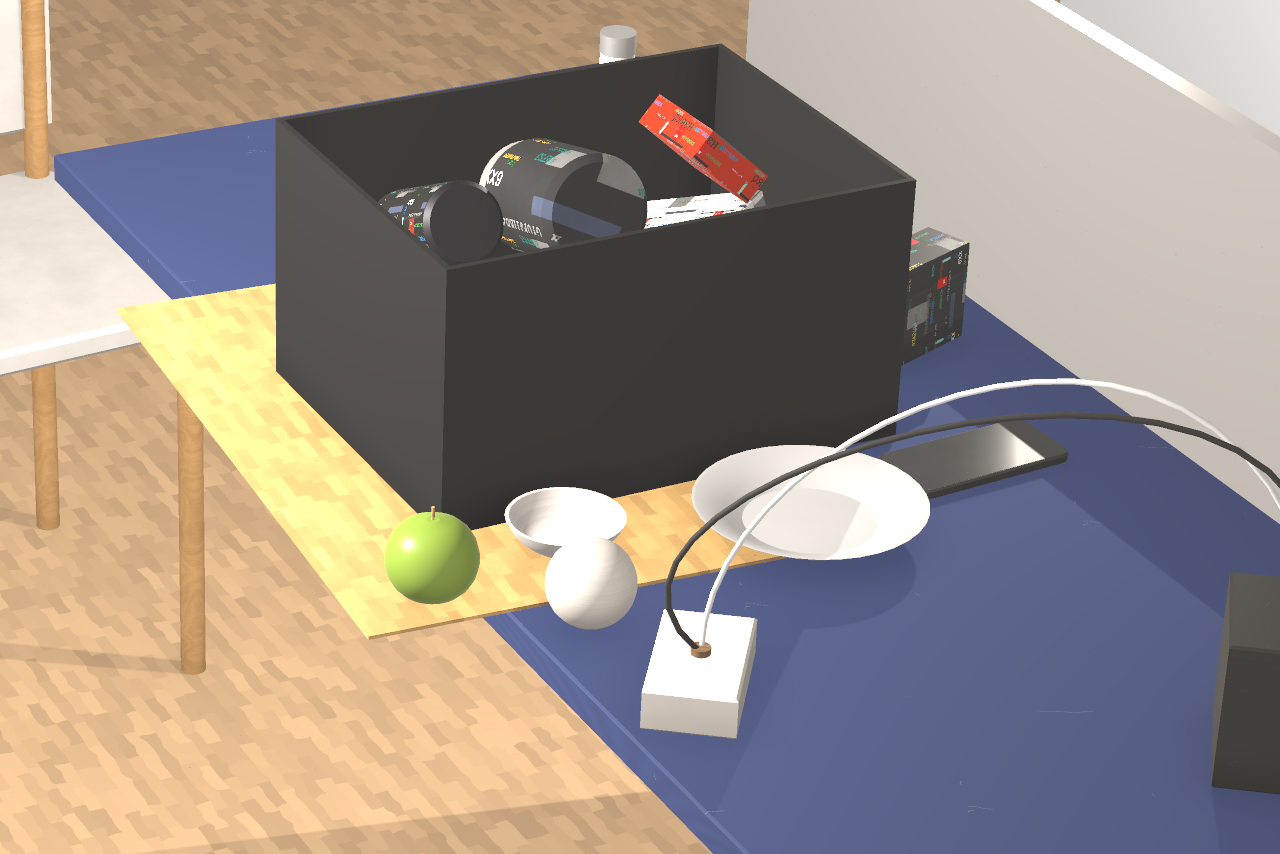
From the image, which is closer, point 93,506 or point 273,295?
point 273,295

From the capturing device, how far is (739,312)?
2.967 meters

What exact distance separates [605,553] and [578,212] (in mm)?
293

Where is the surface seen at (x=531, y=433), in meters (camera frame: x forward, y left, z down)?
(2.920, 0.081, 0.005)

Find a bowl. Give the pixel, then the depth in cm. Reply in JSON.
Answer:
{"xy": [563, 517], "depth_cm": 294.0}

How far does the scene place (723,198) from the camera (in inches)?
123.19

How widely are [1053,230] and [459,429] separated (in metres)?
0.760

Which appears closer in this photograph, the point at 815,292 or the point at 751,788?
the point at 751,788

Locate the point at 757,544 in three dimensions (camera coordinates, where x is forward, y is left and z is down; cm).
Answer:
(290.8, -8.7, 8.7)

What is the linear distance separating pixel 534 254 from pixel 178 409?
1.484m

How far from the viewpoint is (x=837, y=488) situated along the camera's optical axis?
118.20 inches

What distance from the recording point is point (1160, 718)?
107.88 inches

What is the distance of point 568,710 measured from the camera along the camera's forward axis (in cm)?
438.3

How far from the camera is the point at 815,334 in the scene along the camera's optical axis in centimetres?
301.3

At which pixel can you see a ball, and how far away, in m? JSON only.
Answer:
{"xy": [591, 583], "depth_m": 2.775}

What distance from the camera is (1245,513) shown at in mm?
3012

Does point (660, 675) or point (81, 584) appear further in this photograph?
point (81, 584)

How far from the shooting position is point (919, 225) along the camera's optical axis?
11.917 feet

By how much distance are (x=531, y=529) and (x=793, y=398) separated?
9.70 inches
